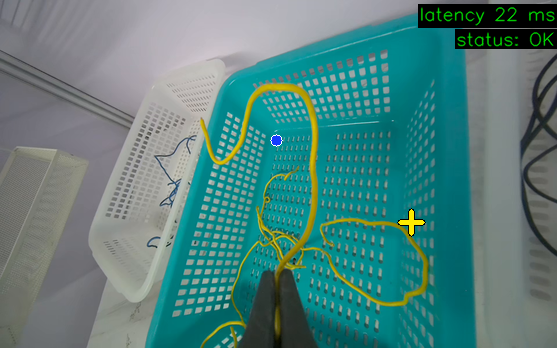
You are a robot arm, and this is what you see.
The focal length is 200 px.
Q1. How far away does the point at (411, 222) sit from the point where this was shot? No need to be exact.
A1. around 0.18 m

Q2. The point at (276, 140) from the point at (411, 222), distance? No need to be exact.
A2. around 0.22 m

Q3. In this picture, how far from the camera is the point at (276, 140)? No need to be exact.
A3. around 0.33 m

